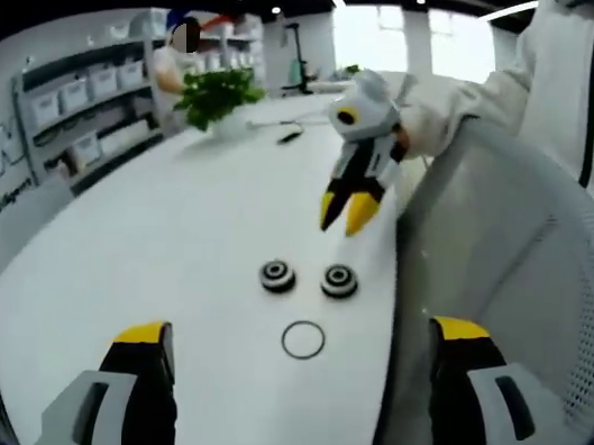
Question: Determine the vector, in m, from the camera's origin to the potted green plant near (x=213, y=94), with components along x right, y down, z forward.
Answer: (-0.299, -0.423, 0.739)

Question: Where is the small metal wheel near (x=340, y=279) located with respect to the camera? Answer as x, y, z in m, with axes x right, y down, z forward.
Answer: (0.049, 0.075, 0.259)

